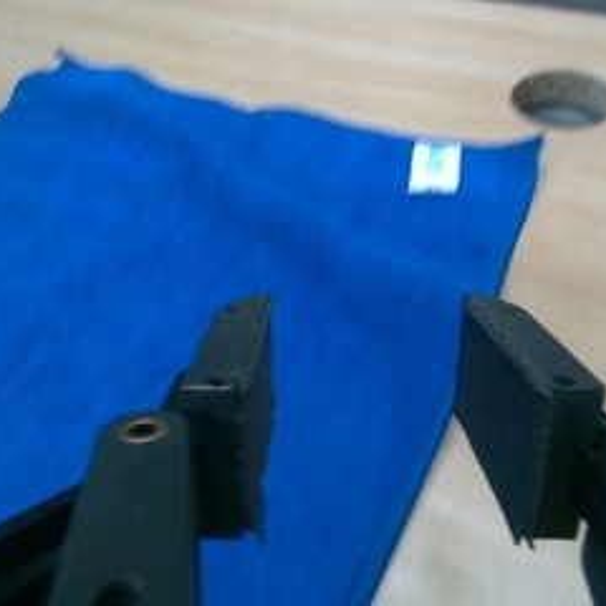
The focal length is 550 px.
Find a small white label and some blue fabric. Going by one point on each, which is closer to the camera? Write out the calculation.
Small white label: pixel (438, 157), depth: about 25.0 cm
Blue fabric: pixel (3, 304), depth: about 22.4 cm
Compare the depths: 22.4 < 25.0
Answer: blue fabric
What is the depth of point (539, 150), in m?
0.242
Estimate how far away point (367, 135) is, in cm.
26.5
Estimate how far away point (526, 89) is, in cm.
27.5
